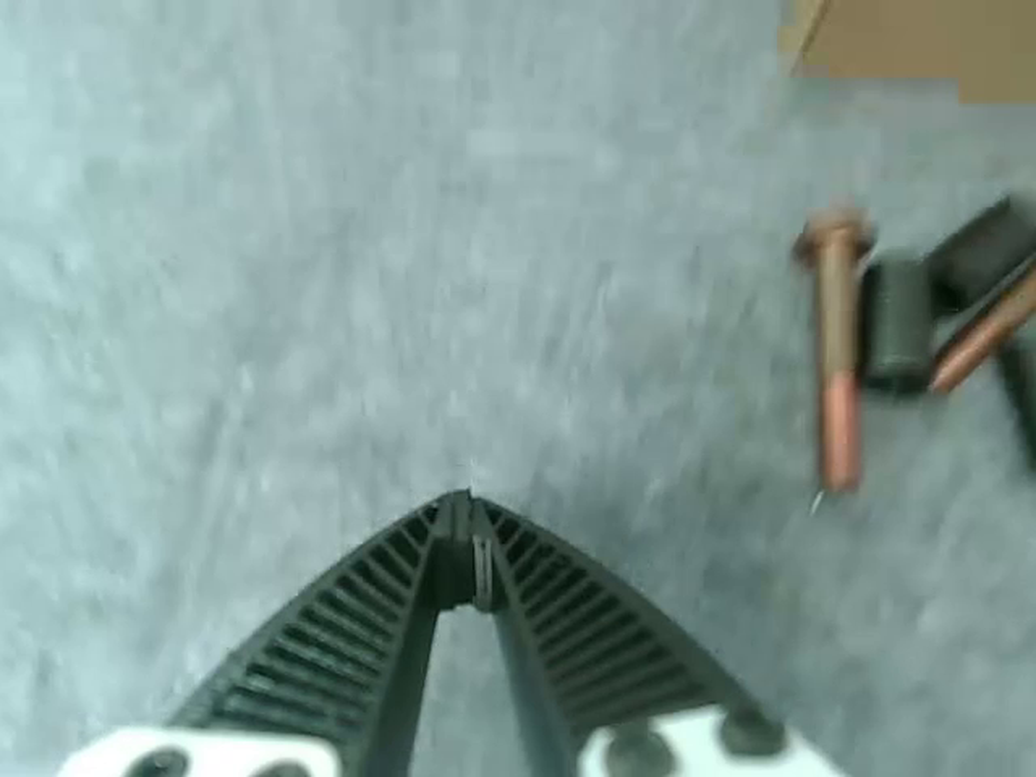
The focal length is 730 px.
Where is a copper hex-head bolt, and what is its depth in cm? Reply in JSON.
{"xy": [836, 238], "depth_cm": 19.8}
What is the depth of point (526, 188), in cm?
21.5
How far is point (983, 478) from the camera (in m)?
0.189
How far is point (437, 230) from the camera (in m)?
0.208
